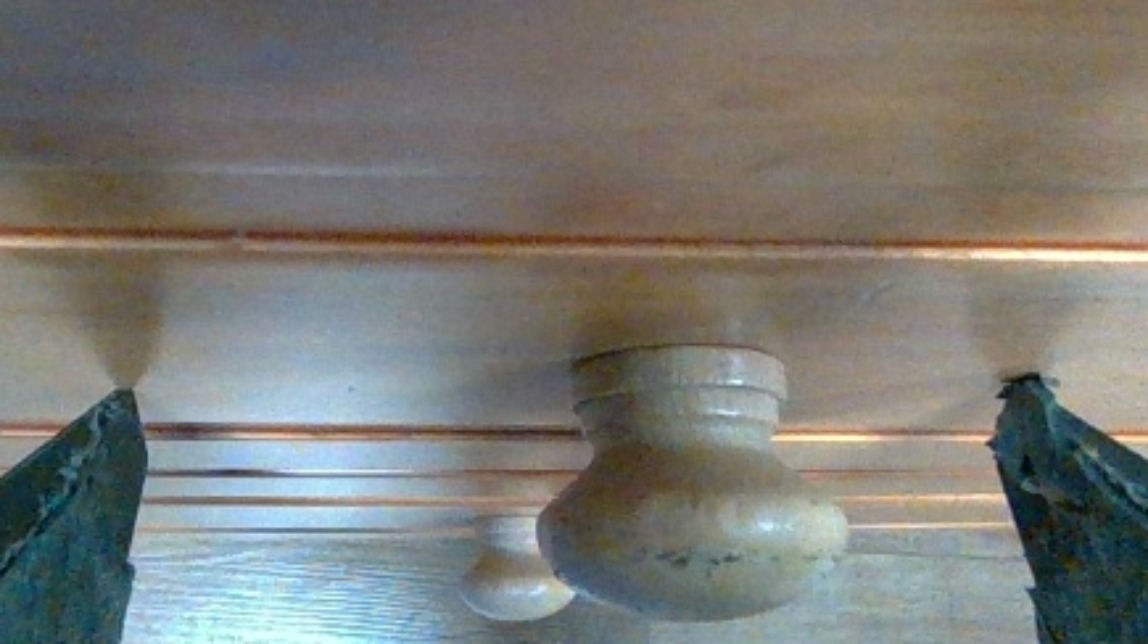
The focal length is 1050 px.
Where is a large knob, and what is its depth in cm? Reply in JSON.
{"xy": [690, 486], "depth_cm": 8.2}
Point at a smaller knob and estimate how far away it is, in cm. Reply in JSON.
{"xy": [515, 587], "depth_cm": 22.1}
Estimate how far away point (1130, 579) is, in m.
0.080
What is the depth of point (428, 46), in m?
0.049
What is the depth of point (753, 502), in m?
0.081
